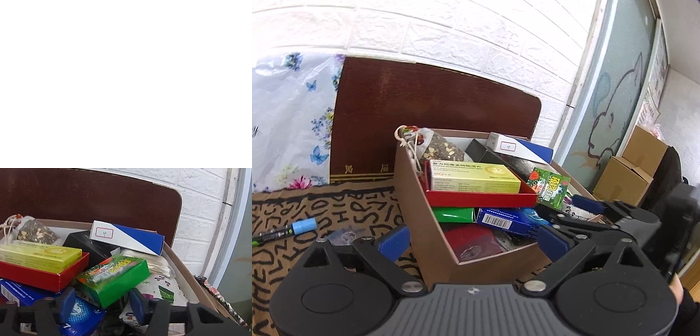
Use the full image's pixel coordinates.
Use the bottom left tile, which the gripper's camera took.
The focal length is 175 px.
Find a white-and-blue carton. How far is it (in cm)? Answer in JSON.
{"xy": [126, 237], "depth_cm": 26.2}
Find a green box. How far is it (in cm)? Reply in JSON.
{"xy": [115, 277], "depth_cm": 14.9}
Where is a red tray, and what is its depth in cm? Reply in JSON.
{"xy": [28, 271], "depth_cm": 15.5}
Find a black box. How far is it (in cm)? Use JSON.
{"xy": [79, 242], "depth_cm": 25.4}
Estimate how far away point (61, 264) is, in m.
0.180
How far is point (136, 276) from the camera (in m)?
0.148
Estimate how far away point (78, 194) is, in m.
0.358
